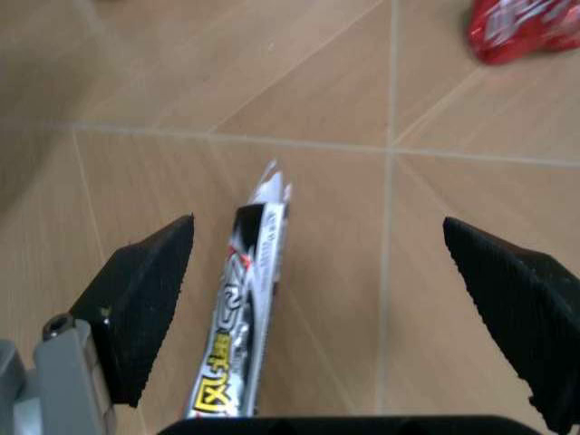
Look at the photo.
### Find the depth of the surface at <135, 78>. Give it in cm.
39.6 centimeters

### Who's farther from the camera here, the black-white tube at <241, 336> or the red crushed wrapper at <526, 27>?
The red crushed wrapper

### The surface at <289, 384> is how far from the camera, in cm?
22.8 centimeters

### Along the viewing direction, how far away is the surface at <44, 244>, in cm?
31.7 centimeters

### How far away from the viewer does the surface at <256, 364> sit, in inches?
7.6 inches

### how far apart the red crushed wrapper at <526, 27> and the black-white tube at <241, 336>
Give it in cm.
35.3 centimeters

